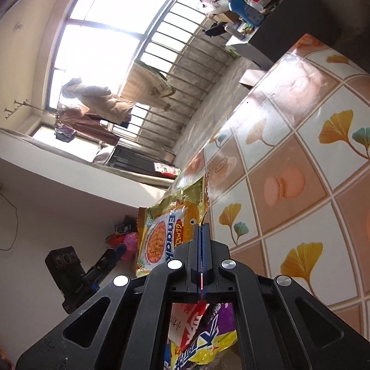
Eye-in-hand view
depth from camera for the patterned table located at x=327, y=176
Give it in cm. about 13 centimeters
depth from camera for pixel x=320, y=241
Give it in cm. about 12 centimeters
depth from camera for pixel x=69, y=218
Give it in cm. about 148 centimeters
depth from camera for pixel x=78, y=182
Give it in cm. about 129 centimeters
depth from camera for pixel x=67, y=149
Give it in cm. about 198 centimeters
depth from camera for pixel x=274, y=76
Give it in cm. about 24 centimeters
